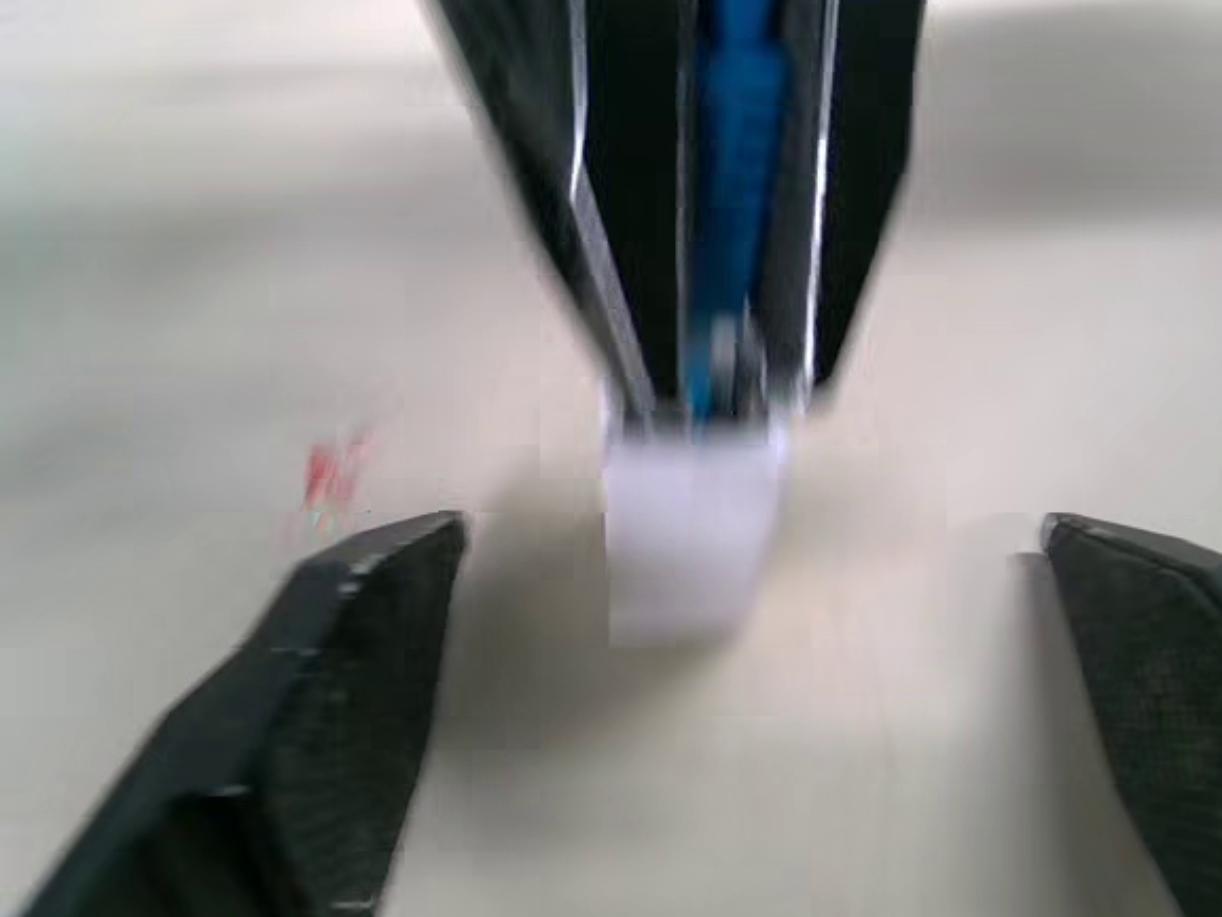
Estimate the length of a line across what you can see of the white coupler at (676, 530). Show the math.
Actual size ≈ 1.8 cm
Edges: (605, 533), (776, 528)
Apparent size = sqrt((776 - 605)^2 + (533 - 528)^2) = 171 px
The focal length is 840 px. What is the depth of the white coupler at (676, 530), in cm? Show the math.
Depth = focal length * actual size / apparent size = 840 * 1.8 / 171 = 8.8 cm
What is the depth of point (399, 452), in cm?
11.3
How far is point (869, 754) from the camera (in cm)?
9.0
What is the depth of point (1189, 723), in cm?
7.0
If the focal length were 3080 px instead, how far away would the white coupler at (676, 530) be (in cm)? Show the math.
Depth = focal length * actual size / apparent size = 3080 * 1.8 / 171 = 32.4 cm
